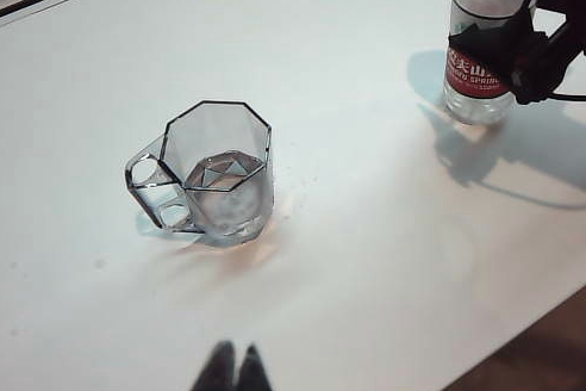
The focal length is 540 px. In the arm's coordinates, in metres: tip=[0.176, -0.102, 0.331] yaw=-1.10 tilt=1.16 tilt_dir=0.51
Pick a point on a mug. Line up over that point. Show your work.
Mug: pixel (216, 178)
Spot straight below the gripper: below the picture
Gap right in the picture ≈ -0.081 m
Gap up in the picture ≈ 0.236 m
Picture right, in the arm's axes = (cos(yaw), sin(yaw)) = (cos(-1.10), sin(-1.10)) = (0.454, -0.891)
Picture up, in the arm's axes = (-sin(yaw), cos(yaw)) = (0.891, 0.454)
Move = gap right · picture right + gap up · picture up = -0.081 · (0.454, -0.891) + 0.236 · (0.891, 0.454) = (0.174, 0.179) m
New position = tip + move = (0.176, -0.102) + (0.174, 0.179) = (0.350, 0.077) m
Length of the move = √(0.174² + 0.179²) = 0.250 m
Already lined up (within 0.02 m)? 0.250 ≥ 0.02, so no
